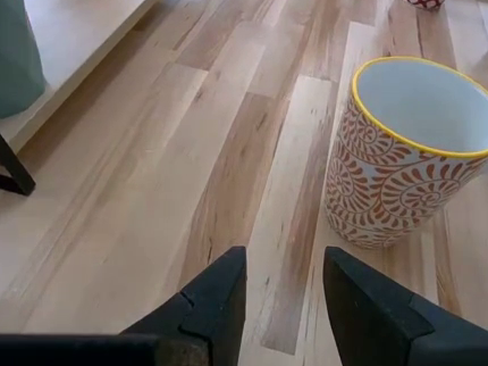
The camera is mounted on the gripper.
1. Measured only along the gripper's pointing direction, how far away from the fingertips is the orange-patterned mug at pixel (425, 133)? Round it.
15 centimeters
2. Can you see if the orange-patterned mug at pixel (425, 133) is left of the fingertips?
No
